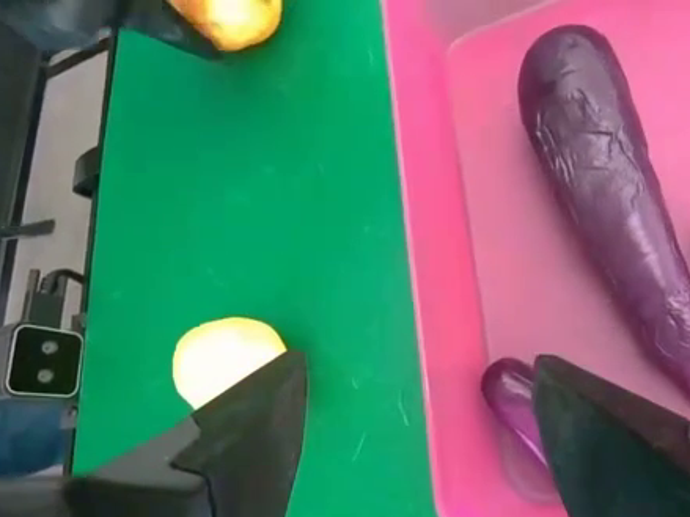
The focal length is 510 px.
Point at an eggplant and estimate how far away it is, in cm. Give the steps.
Location: (576, 104)
Edges: (549, 32), (674, 381)
Apparent span = √((674 − 549)² + (381 − 32)²) = 371 px
Physical span ≈ 14.7 cm
Distance = focal length × physical span ÷ apparent span = 510 × 14.7 ÷ 371 = 20.2 cm
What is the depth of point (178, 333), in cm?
30.9
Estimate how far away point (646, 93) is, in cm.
22.7
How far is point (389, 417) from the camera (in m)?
0.240
